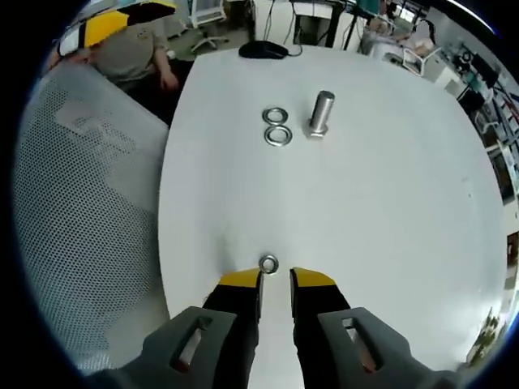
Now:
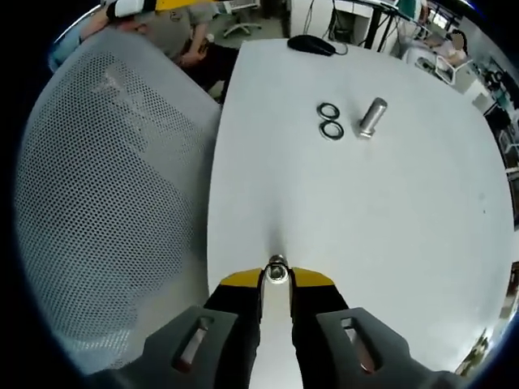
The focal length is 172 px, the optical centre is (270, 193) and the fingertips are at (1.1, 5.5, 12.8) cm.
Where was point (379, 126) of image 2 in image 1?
[333, 122]
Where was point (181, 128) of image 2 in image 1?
[127, 151]
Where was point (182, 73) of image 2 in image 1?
[124, 95]
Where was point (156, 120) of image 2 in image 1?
[102, 146]
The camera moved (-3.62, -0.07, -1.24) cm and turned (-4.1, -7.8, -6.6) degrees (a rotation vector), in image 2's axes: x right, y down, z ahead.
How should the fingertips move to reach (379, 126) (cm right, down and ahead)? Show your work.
In image 1: (333, 122)
Lens distortion: too large to triangulate
Estimated depth ≈ 21.5 cm
Right of the camera ≈ 17.0 cm
Down from the camera ≈ -10.6 cm
Offset = (right, down, depth) − fingertips = (17.0, -10.6, 21.5) − (1.1, 5.5, 12.8) = (15.9, -16.1, 8.7) cm
Between the fingers? no
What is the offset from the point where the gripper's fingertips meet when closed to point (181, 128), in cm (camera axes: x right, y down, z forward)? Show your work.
In image 1: (127, 151)
Lens distortion: too large to triangulate
Estimated depth ≈ 18.5 cm
Right of the camera ≈ -11.4 cm
Down from the camera ≈ -8.2 cm
Offset = (right, down, depth) − fingertips = (-11.4, -8.2, 18.5) − (1.1, 5.5, 12.8) = (-12.5, -13.7, 5.7) cm
Between the fingers? no
